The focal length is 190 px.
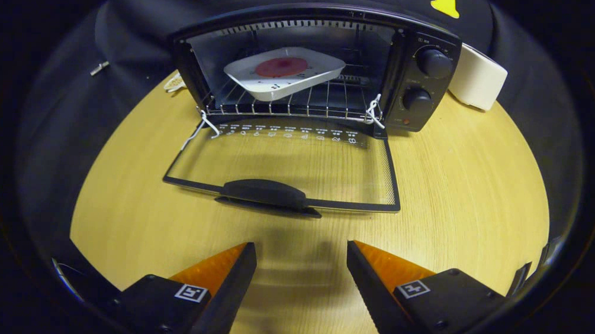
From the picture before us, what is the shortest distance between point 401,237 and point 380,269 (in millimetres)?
107

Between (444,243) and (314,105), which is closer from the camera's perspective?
(444,243)

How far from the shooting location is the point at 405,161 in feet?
0.774

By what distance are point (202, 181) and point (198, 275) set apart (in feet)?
0.559

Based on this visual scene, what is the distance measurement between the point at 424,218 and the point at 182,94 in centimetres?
55.5

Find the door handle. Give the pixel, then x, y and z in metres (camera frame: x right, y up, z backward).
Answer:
(264, 193), at (-0.031, -0.027, -0.175)

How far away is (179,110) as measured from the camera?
34.7cm

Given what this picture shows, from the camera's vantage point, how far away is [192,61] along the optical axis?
185 mm

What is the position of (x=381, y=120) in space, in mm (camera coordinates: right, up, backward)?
(110, 70, -231)

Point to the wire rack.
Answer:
[296, 104]

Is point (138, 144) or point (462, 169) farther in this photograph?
point (138, 144)

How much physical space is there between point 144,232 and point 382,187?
325mm

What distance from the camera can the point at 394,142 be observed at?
0.841 ft

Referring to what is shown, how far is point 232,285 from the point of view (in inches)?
3.32

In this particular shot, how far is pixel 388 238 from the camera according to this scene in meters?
0.179

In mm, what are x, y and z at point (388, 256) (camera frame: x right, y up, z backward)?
(62, -70, -108)

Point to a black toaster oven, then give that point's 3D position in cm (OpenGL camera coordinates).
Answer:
(409, 81), at (12.2, 10.7, -16.7)

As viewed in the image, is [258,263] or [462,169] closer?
[258,263]

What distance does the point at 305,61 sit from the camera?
0.247m

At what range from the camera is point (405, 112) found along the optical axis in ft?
0.675
